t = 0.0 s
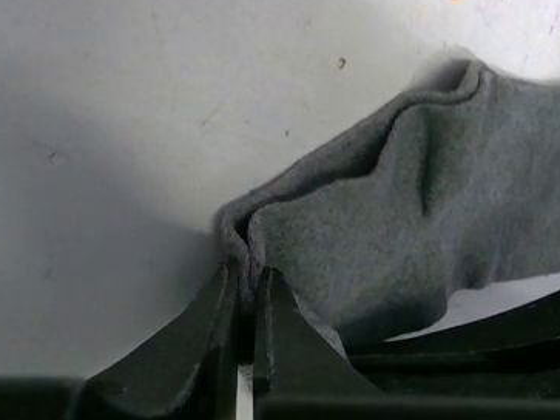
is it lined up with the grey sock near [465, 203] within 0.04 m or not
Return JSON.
{"estimate": false}
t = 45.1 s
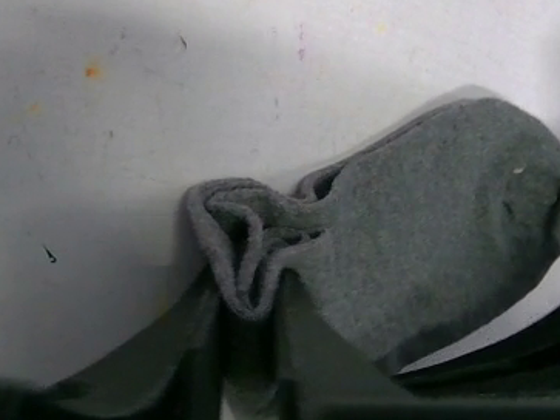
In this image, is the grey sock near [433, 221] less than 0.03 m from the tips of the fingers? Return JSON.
{"estimate": false}
